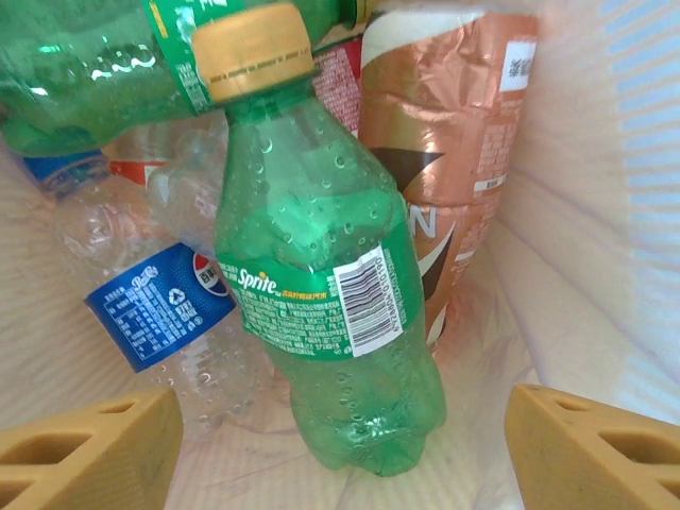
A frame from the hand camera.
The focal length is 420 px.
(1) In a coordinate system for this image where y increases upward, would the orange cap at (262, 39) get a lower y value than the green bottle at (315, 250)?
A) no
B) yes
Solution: A
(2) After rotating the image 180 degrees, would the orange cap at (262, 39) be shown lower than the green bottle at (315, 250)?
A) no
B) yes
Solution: B
